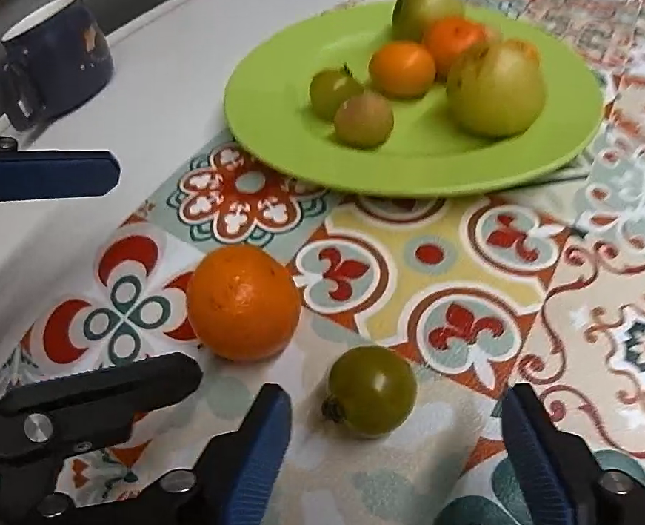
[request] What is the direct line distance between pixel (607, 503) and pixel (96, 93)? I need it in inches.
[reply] 16
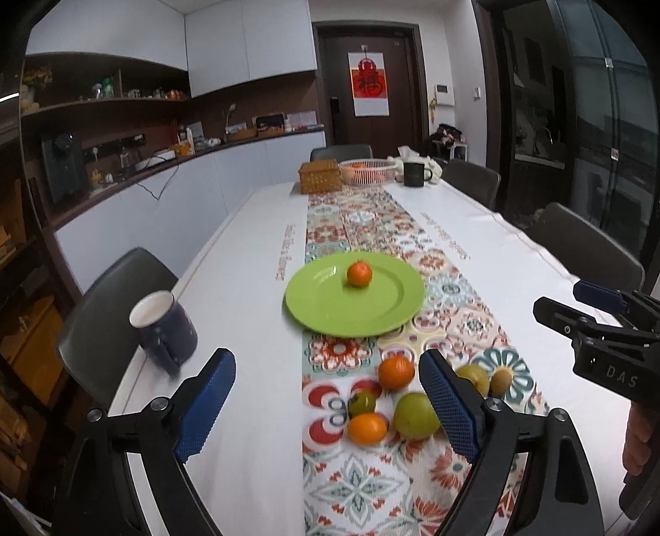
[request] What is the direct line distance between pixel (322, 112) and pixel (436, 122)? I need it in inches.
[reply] 41
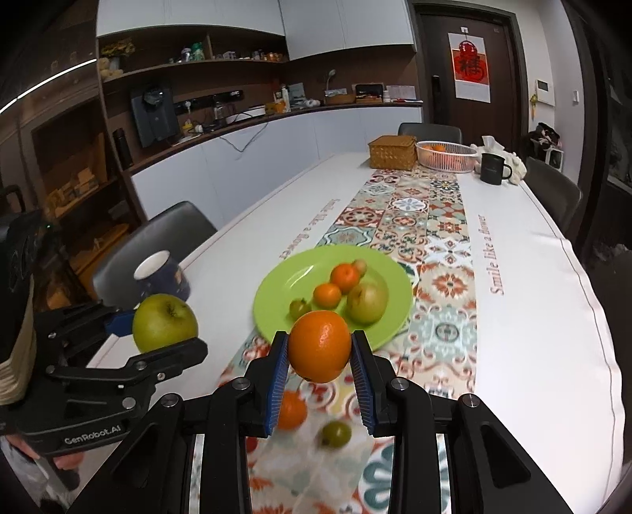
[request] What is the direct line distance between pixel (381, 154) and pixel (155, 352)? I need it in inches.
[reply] 34
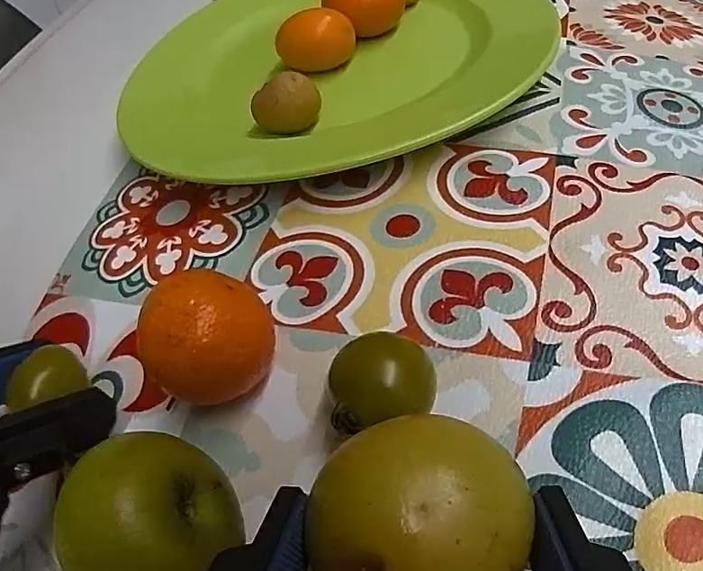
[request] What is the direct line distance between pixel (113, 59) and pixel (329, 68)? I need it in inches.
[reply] 8
